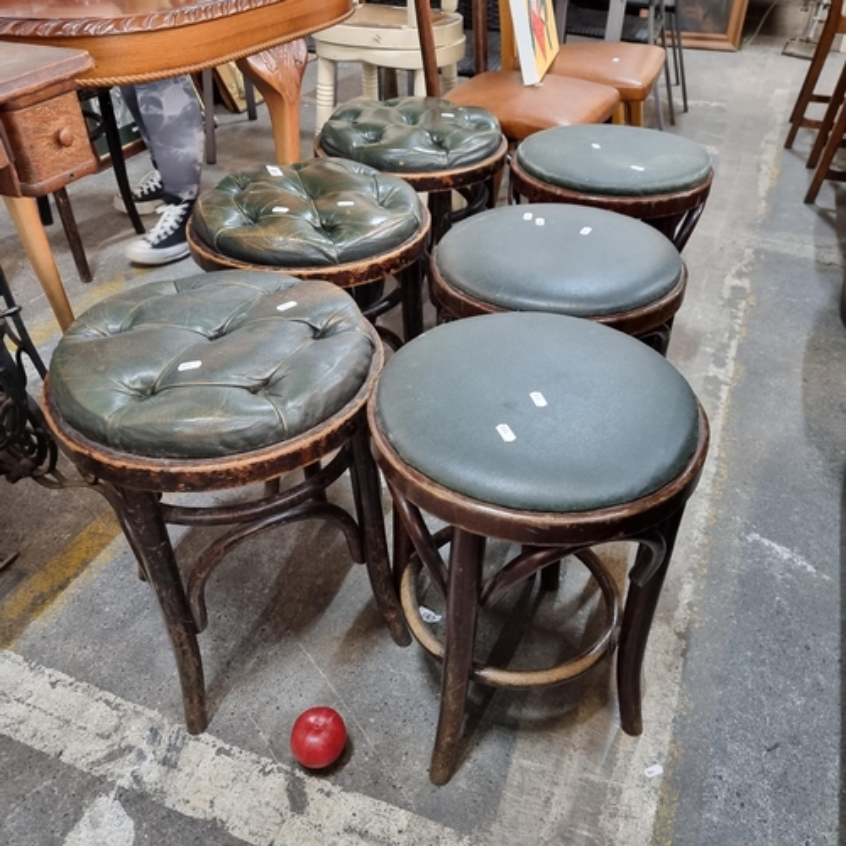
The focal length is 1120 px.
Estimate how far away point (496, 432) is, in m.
1.179
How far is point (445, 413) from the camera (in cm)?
120.8
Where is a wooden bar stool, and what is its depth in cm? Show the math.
Pixel: (533, 483)
Opposite edges: (445, 780), (547, 317)
Span in pixels = √((547 - 445)² + (780 - 317)²) = 474 px
True span ≈ 51.6 cm
Distance from the camera = focal length × true span / span in pixels = 1120 × 51.6 / 474 = 121.9 cm
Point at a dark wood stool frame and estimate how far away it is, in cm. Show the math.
Pixel: (241, 518)
Opposite edges: (126, 532), (379, 494)
Span in pixels = √((379 - 126)² + (532 - 494)²) = 256 px
True span ≈ 31.3 cm
Distance from the camera = focal length × true span / span in pixels = 1120 × 31.3 / 256 = 136.9 cm
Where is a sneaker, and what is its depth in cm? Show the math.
Pixel: (164, 236)
Opposite edges: (141, 263), (193, 202)
Span in pixels = √((193 - 141)² + (263 - 202)²) = 80 px
True span ≈ 19.8 cm
Distance from the camera = focal length × true span / span in pixels = 1120 × 19.8 / 80 = 277.2 cm
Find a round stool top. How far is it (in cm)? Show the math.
Pixel: (212, 362)
Opposite edges: (53, 386), (371, 342)
Span in pixels = √((371 - 53)² + (386 - 342)²) = 321 px
True span ≈ 37.5 cm
Distance from the camera = focal length × true span / span in pixels = 1120 × 37.5 / 321 = 130.8 cm
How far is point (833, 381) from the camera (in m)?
2.261
